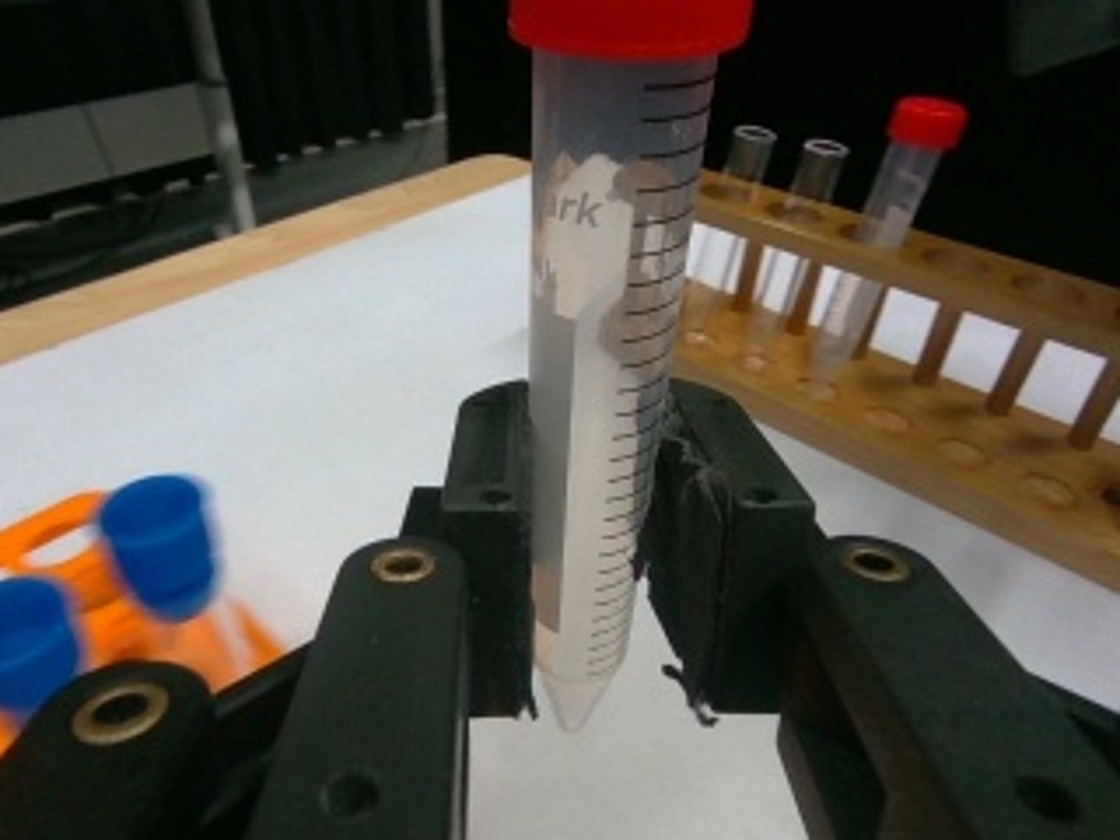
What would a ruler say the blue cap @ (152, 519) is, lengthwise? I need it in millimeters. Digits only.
23

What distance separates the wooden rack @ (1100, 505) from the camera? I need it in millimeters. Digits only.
271

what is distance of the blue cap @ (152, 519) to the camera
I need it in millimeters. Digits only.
116

